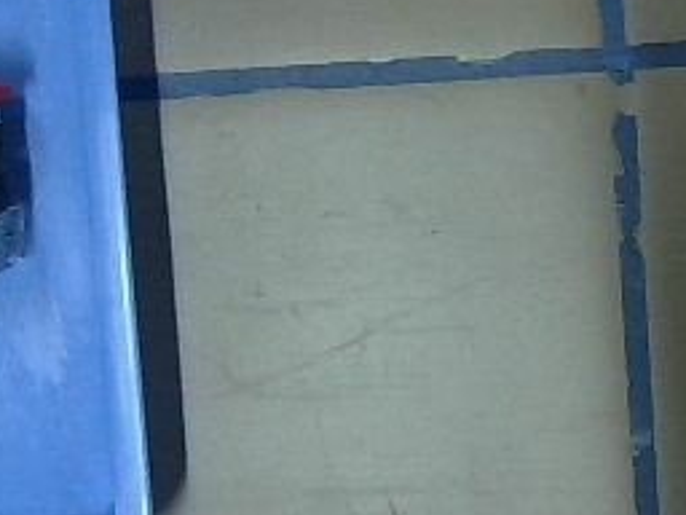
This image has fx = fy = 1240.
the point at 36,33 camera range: 50.8 cm
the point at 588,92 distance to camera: 47.5 cm
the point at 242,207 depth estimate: 50.9 cm
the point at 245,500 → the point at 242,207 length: 12.3 cm
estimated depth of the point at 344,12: 48.5 cm
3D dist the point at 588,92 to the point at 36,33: 21.7 cm
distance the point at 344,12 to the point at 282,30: 2.5 cm
